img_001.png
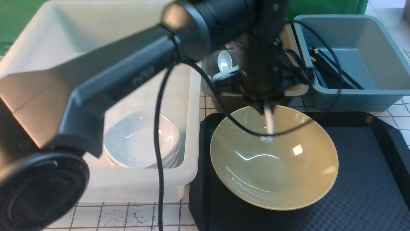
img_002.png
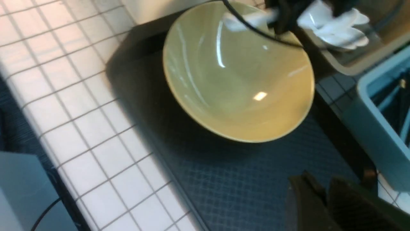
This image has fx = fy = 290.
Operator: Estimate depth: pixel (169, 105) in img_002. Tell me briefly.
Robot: 43.0 cm, roughly.
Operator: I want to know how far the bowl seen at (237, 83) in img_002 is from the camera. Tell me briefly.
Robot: The depth is 46.2 cm.
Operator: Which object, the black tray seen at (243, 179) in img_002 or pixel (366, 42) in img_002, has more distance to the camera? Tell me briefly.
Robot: The more distant is pixel (366, 42) in img_002.
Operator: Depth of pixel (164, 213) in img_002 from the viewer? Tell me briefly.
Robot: Maybe 38.0 cm.
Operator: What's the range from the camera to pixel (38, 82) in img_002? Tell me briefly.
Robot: The depth is 39.2 cm.
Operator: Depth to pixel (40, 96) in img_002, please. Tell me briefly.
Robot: 38.7 cm or so.
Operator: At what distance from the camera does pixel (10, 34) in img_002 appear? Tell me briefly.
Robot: The depth is 40.6 cm.
